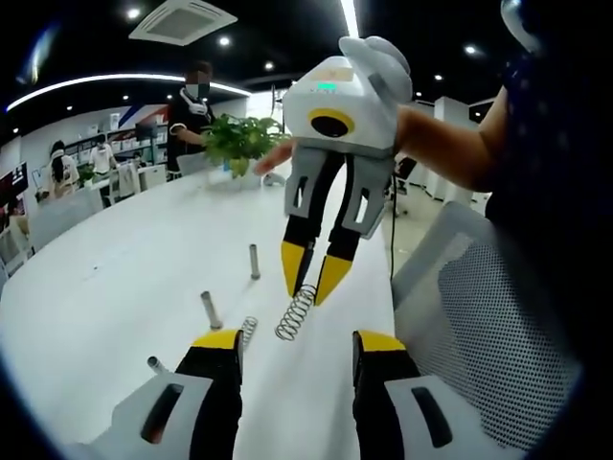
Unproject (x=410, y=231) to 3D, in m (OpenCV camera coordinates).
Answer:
(1.408, -0.077, 2.411)

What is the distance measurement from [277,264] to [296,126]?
25.7 centimetres

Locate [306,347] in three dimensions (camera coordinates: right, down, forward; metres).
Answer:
(0.003, 0.124, 0.204)

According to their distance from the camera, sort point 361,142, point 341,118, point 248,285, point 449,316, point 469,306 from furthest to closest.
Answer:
point 248,285 → point 449,316 → point 469,306 → point 361,142 → point 341,118

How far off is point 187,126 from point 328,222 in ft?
4.105

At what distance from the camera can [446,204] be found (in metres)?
0.248

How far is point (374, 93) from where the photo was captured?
8.7cm

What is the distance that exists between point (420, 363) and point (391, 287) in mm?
142

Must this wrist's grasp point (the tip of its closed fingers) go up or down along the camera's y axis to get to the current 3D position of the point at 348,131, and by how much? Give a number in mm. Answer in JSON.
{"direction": "up", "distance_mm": 123}

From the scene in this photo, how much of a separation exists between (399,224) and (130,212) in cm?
284.3

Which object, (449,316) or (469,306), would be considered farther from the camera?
(449,316)

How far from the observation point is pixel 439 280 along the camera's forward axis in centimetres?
22.4

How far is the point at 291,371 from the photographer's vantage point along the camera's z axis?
0.176 meters

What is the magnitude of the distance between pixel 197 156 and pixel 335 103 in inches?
54.65

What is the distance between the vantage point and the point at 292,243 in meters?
0.163

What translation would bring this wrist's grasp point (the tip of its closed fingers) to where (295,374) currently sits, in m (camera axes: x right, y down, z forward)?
(-0.012, 0.081, 0.057)

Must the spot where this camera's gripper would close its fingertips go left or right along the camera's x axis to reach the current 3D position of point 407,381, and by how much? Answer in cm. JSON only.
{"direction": "right", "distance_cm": 3.6}

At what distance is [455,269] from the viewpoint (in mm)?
200

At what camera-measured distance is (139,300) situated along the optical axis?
0.752 feet

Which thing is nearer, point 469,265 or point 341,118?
point 341,118

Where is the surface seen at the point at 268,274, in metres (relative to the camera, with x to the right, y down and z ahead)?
(-0.056, 0.060, 0.320)

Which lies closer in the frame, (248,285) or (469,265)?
(469,265)

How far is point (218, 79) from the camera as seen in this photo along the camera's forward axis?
3.256 meters

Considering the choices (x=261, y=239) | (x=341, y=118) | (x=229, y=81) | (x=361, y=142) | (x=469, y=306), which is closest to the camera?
(x=341, y=118)

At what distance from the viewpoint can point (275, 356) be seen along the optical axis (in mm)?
191

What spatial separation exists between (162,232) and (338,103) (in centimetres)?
52.2

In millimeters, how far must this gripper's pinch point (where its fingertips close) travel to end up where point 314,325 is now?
129
